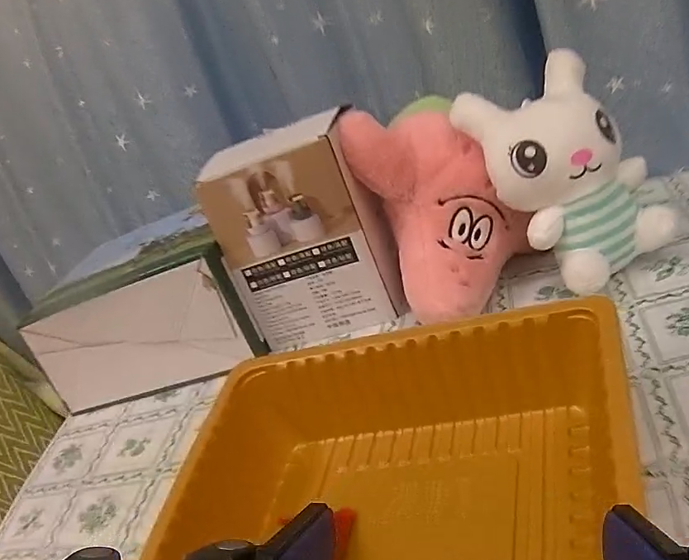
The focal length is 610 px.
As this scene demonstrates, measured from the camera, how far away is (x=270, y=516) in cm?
39.2

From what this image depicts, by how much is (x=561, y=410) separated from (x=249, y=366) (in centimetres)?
21.8

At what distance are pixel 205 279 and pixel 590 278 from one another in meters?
0.327

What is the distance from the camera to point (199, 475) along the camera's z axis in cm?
36.7

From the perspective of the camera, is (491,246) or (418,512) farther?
(491,246)

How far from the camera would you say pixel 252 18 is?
2.496 feet

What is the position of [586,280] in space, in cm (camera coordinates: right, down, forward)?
(18.1, -0.2, 44.3)

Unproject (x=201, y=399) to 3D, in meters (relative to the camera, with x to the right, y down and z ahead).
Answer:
(-0.139, 0.109, 0.572)

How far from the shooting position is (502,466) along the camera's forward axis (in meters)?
0.347

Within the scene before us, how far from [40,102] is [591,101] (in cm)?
93.4

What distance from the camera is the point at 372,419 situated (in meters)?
0.415

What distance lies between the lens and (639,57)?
0.564m

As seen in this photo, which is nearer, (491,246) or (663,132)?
(491,246)

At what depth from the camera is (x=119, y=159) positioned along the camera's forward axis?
3.171 ft

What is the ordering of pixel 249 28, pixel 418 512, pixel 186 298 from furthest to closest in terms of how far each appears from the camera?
pixel 249 28, pixel 186 298, pixel 418 512

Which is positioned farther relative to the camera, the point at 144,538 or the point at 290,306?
the point at 290,306

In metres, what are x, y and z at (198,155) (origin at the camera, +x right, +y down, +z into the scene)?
(-0.222, -0.187, 0.900)

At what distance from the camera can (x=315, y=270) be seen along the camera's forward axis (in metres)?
0.548

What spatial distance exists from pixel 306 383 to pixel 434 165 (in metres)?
0.213

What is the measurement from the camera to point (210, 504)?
36.2cm

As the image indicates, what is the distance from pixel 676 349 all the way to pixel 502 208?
194mm

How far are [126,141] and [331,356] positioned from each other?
2.263 ft

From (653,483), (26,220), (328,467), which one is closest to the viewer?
(653,483)
